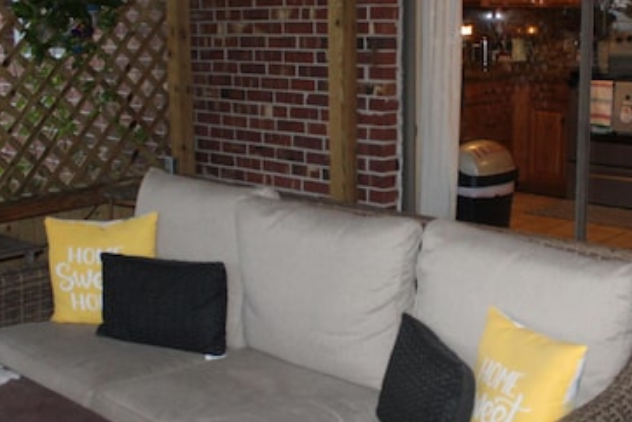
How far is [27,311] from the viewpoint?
3.33 meters

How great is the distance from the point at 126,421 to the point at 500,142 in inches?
106

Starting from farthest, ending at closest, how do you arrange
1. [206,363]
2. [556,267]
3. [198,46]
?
[198,46]
[206,363]
[556,267]

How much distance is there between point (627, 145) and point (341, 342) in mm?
2381

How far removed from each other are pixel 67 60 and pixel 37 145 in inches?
25.0

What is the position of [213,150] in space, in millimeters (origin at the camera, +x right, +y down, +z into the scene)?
(-535, -319, 5107)

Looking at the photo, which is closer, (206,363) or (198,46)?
(206,363)

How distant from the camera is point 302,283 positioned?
9.22 ft

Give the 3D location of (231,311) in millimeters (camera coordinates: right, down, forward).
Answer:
(-262, 313, 3042)

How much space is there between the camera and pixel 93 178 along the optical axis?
490cm

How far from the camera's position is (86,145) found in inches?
193

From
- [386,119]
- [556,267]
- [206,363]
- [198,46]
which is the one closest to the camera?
[556,267]

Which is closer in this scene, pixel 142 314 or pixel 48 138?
pixel 142 314

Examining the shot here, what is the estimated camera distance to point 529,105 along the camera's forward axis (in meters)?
4.75

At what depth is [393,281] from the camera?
261 centimetres

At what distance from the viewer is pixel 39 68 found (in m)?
4.62

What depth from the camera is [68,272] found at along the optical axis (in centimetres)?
327

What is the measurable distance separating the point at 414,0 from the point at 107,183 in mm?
1823

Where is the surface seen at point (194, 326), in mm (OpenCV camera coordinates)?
(-366, 352, 2972)

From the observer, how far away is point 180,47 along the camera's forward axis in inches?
199

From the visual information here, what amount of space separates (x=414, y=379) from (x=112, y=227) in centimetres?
144

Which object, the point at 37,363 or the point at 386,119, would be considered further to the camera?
the point at 386,119

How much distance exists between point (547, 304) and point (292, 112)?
2.59 metres
